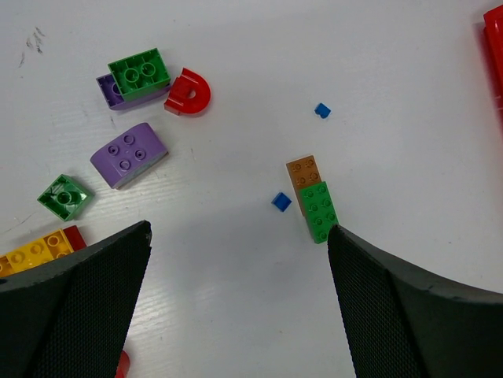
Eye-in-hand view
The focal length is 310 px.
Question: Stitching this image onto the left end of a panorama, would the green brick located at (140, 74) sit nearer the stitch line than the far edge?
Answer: no

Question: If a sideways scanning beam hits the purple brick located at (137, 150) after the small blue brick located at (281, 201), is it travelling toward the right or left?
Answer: left

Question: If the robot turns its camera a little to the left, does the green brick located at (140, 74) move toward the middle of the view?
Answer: yes

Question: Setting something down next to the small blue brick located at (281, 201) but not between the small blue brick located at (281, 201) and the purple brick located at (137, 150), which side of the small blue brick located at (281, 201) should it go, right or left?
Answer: right

